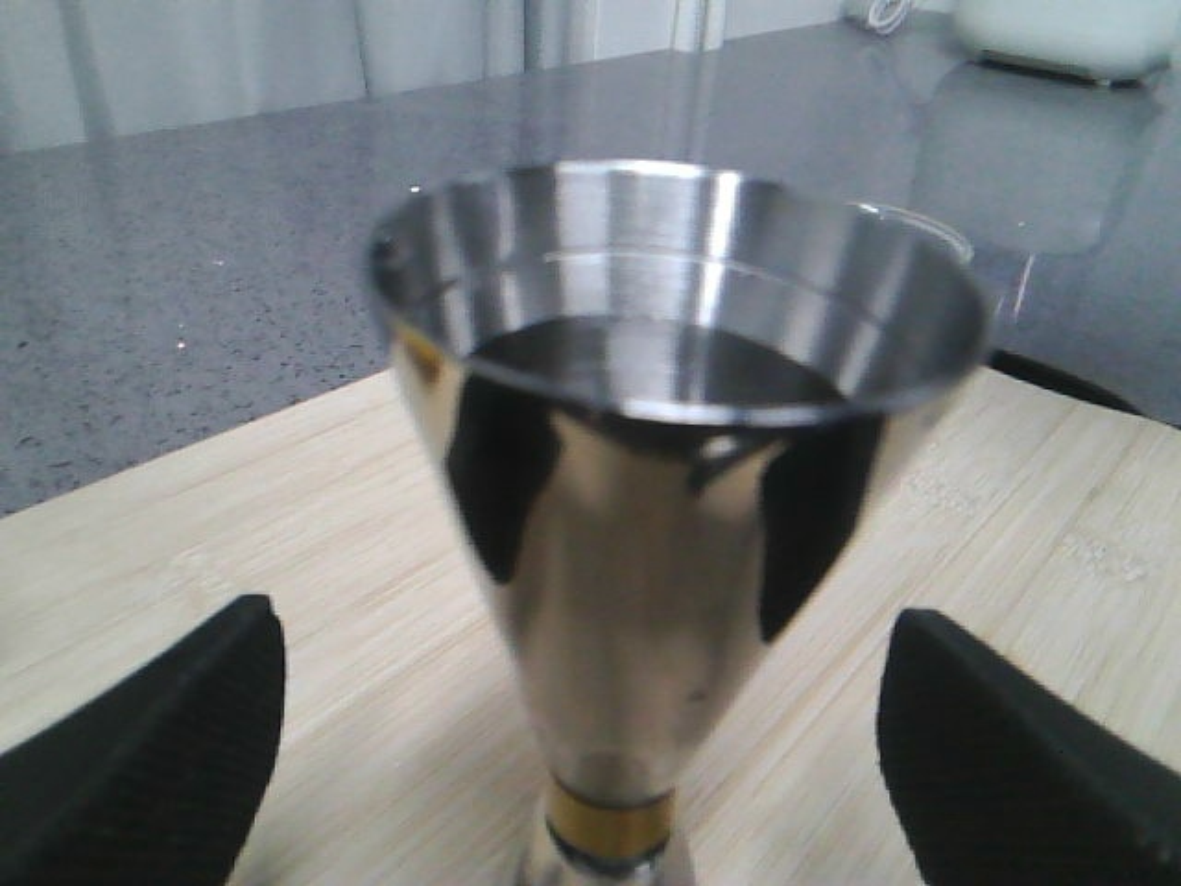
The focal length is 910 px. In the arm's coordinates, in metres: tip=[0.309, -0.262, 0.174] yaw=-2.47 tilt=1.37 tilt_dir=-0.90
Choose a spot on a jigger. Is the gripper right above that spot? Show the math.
Jigger: at (670, 370)
Where the gripper would land: (588, 664)
Offset right in the image ≈ 0.006 m
Offset up in the image ≈ 0.008 m
Image right, in the arm's axes = (cos(yaw), sin(yaw)) = (cos(-2.47), sin(-2.47)) = (-0.783, -0.622)
Image up, in the arm's axes = (-sin(yaw), cos(yaw)) = (0.622, -0.783)
Move = offset right × image right + offset up × image up = 0.006 × (-0.783, -0.622) + 0.008 × (0.622, -0.783) = (0.000, -0.010) m
New position = tip + move = (0.309, -0.262) + (0.000, -0.010) = (0.309, -0.272) m
Distance to move = √(0.000² + (-0.010)²) = 0.010 m
Lined up (within 0.02 m)? 0.010 < 0.02, so yes
